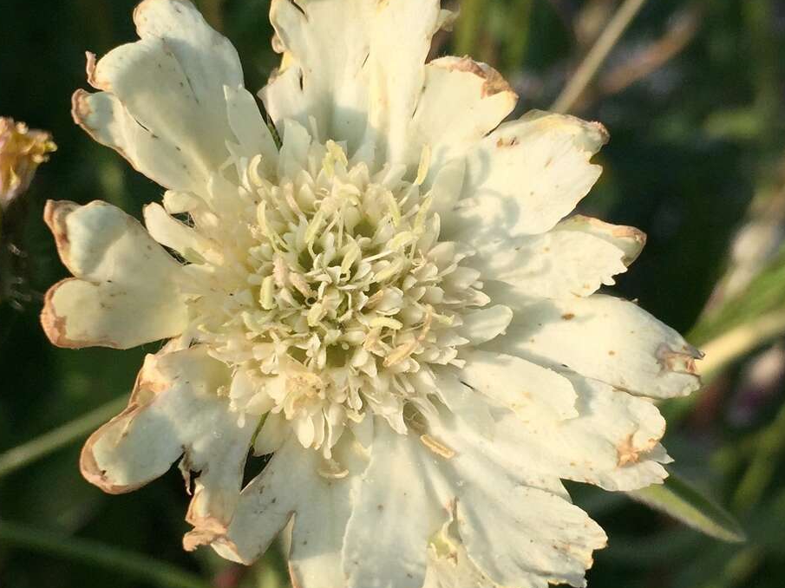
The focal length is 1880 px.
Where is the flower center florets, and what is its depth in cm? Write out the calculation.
Position in the image: (332, 296)
Endpoints: (261, 160), (400, 430)
Size in pixels = √((400 - 261)² + (430 - 160)²) = 304 px
Actual size ≈ 2.2 cm
Depth = focal length × actual size / size in pixels = 1880 × 2.2 / 304 = 13.6 cm
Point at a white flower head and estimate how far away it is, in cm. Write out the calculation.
Position in the image: (363, 308)
Endpoints: (144, 4), (559, 579)
Size in pixels = √((559 - 144)² + (579 - 4)²) = 709 px
Actual size ≈ 4.9 cm
Depth = focal length × actual size / size in pixels = 1880 × 4.9 / 709 = 13.0 cm
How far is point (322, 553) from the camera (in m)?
0.126
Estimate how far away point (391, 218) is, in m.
0.135
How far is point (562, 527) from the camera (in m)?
0.127
